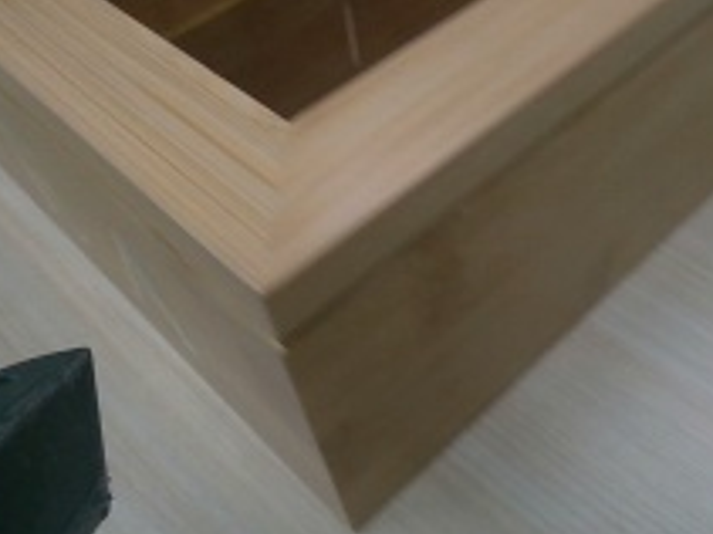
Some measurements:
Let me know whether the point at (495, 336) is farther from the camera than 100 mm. yep
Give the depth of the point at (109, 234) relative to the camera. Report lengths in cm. 16.6 cm
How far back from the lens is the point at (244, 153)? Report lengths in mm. 117 mm
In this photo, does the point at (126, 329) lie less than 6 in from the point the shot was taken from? nope
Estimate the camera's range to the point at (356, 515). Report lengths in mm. 157 mm
